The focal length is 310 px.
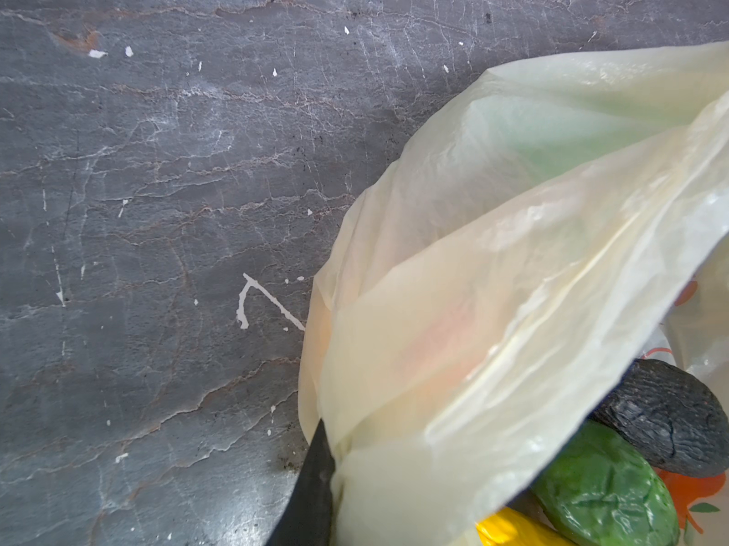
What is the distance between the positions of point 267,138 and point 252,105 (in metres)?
0.020

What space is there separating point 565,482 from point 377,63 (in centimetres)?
25.1

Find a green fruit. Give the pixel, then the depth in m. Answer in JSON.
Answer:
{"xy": [606, 500], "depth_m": 0.168}

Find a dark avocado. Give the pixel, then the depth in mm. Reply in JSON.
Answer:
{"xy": [668, 426], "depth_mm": 171}

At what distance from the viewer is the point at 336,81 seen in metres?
0.184

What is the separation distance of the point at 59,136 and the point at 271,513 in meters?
0.192

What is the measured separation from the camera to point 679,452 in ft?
0.565

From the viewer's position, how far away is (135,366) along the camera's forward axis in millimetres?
131

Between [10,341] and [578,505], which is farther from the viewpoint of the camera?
[578,505]

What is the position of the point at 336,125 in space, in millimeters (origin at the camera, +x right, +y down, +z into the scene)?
(-17, -83, 180)

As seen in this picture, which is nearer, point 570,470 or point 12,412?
point 12,412

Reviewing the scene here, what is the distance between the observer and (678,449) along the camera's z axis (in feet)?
0.564

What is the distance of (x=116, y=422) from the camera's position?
126mm

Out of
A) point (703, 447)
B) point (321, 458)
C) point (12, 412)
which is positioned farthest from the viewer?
point (703, 447)

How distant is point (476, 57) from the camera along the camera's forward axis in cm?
22.5

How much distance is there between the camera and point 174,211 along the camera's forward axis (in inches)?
5.68

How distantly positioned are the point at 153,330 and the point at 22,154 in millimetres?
95

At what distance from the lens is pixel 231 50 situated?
6.49 inches

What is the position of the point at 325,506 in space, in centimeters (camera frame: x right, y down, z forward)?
(-0.8, 4.3, 6.2)
